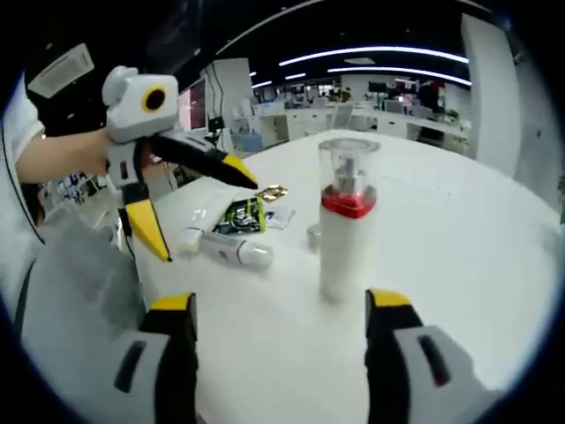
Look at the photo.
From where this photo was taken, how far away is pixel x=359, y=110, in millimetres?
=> 2313 mm
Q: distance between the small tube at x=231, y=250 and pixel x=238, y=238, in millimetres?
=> 63 mm
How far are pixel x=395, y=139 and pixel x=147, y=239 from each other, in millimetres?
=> 1066 mm
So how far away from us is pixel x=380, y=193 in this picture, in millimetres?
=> 366 mm
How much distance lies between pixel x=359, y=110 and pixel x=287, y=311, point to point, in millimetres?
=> 2922 mm
